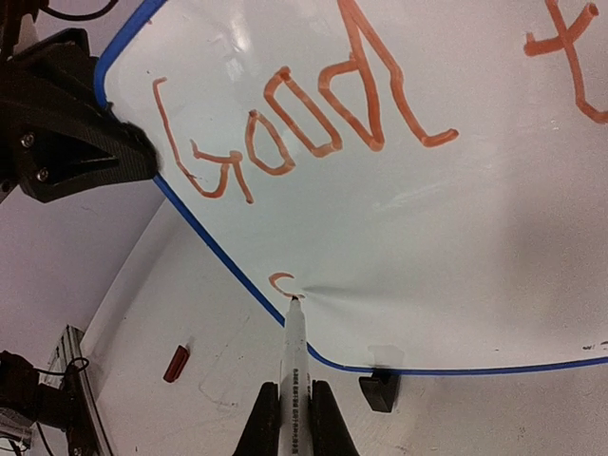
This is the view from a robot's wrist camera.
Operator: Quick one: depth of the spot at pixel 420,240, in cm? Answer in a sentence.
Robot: The z-distance from the camera to the spot at pixel 420,240 is 10.5 centimeters.
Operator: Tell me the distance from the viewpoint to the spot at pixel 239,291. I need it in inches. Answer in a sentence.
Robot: The distance between the lens and the spot at pixel 239,291 is 12.8 inches.
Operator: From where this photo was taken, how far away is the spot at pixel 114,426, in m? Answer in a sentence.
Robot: The spot at pixel 114,426 has a depth from the camera of 0.328 meters.
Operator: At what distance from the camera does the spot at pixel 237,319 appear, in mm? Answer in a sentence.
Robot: The z-distance from the camera to the spot at pixel 237,319 is 305 millimeters.
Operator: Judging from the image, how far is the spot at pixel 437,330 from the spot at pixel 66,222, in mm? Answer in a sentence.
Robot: The 3D distance between the spot at pixel 437,330 and the spot at pixel 66,222 comes to 588 millimeters.
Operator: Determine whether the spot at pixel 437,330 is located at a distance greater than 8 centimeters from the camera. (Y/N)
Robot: Y
